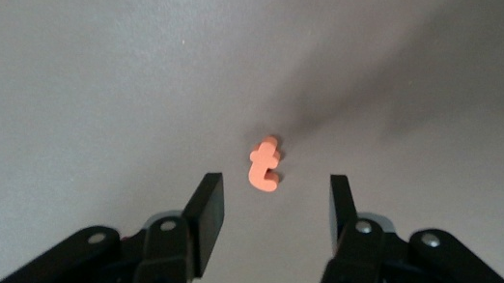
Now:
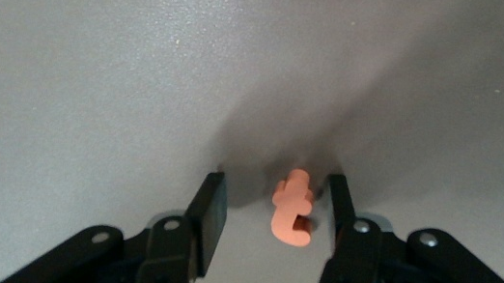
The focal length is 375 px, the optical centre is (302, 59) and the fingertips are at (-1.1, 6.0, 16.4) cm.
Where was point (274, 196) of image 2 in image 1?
[251, 155]
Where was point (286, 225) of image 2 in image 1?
[259, 176]
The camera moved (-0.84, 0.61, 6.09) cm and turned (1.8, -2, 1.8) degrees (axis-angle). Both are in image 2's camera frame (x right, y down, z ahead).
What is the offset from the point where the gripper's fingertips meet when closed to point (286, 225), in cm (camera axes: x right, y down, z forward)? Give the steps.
Match in image 1: (259, 176)
Lens distortion: small
With the camera's turn undone = (259, 176) rotated by (-1.8, 2, -1.8) degrees = (276, 190)
Shift in y = 190 − 225 = -35 px
Pixels from centre = 190 − 59 = 131 px
Depth = (focal length × move down − pixels from centre × move ahead) / shift = (375 × 0.61 − 131 × 6.09) / (-35) = (228.75 − 797.79) / (-35) = -569.04 / (-35) = 16.3 cm
Right of the camera = (x − centre x) × depth / focal length = (286 − 302) × 16.3 / 375 = -0.7 cm
Down from the camera = (y − centre y) × depth / focal length = (225 − 59) × 16.3 / 375 = 7.2 cm
Offset = (right, down, depth) − fingertips = (-0.7, 7.2, 16.3) − (-1.1, 6.0, 16.4) = (0.4, 1.2, -0.1) cm
If I closed now, would that point be between the fingertips? maybe
